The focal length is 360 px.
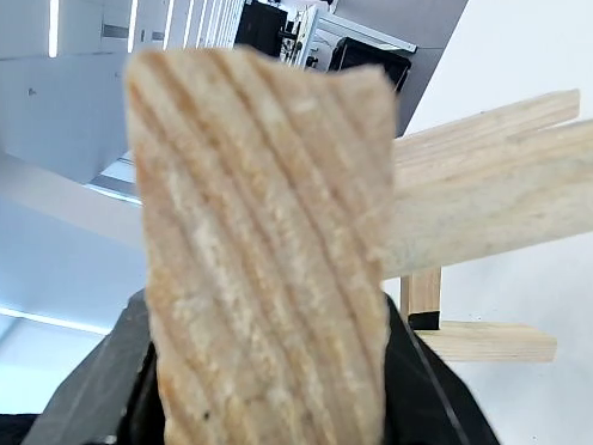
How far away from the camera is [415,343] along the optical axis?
0.221ft

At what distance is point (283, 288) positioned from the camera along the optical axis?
5.9 cm

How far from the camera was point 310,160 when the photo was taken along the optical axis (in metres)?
0.06

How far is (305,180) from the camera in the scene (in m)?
0.06

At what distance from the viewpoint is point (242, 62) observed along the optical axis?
0.06 meters

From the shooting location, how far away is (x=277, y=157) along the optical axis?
0.202 feet

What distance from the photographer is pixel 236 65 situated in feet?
0.20
